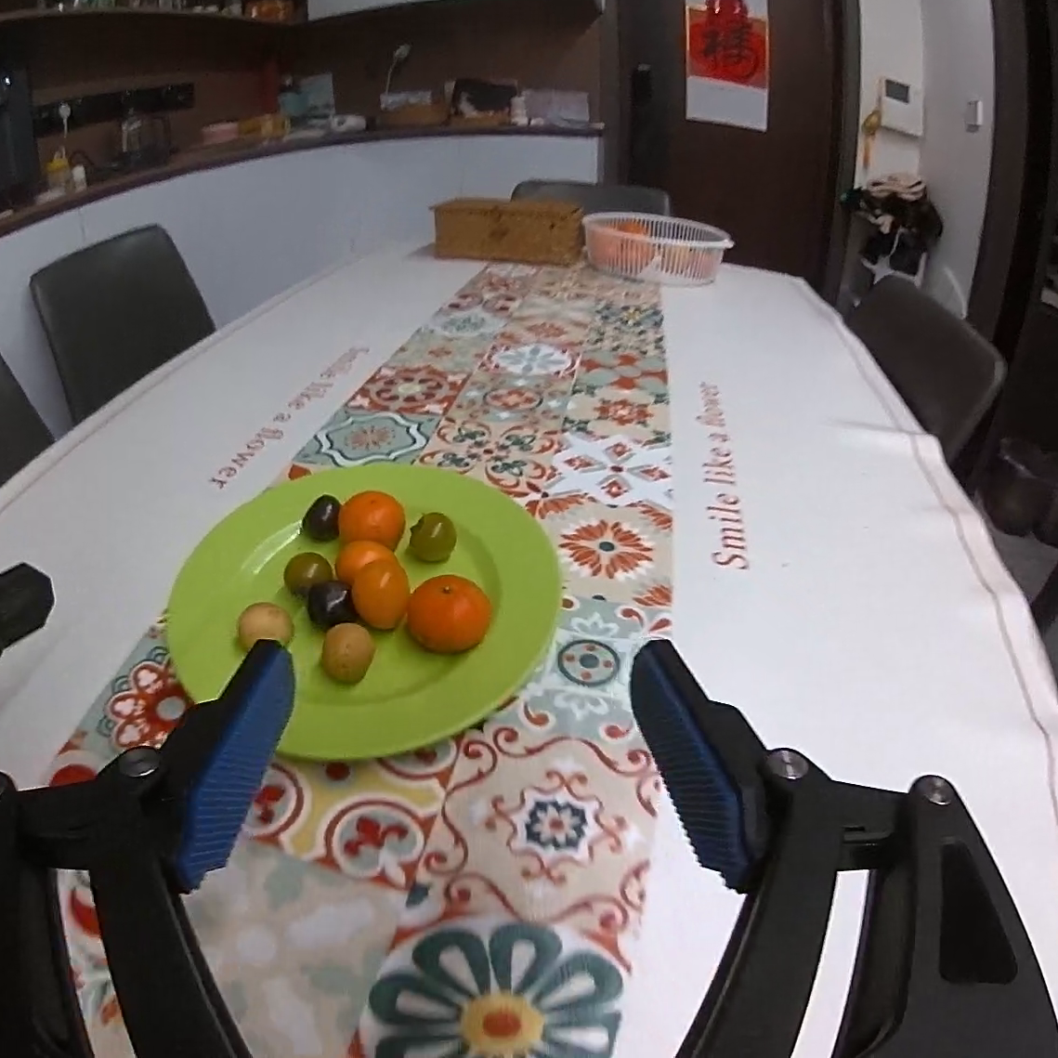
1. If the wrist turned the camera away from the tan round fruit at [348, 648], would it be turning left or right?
right
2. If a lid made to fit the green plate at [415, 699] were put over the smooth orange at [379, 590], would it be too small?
no
